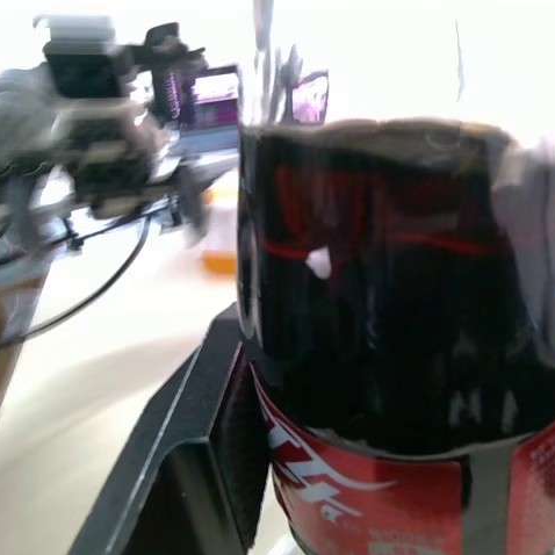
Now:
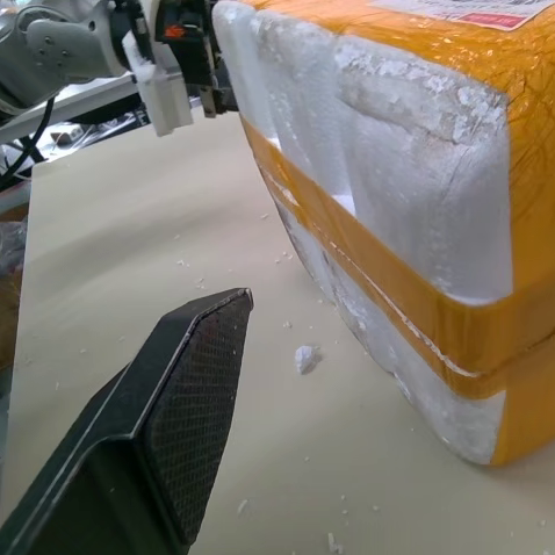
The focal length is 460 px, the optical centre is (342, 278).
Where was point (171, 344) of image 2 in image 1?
on the gripper
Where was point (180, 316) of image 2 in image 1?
on the gripper
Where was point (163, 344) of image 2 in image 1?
on the gripper
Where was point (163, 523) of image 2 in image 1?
on the gripper
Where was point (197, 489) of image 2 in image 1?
on the gripper
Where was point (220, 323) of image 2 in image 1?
on the gripper
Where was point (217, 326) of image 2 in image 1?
on the gripper
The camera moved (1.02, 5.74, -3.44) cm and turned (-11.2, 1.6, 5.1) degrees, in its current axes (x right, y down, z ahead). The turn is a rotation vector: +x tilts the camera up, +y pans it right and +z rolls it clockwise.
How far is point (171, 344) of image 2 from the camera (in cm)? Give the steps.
Match in image 1: it moves with the camera, so can't triangulate
Depth ≈ 7.1 cm
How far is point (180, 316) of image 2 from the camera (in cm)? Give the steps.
Match in image 1: it moves with the camera, so can't triangulate
Depth ≈ 8.0 cm
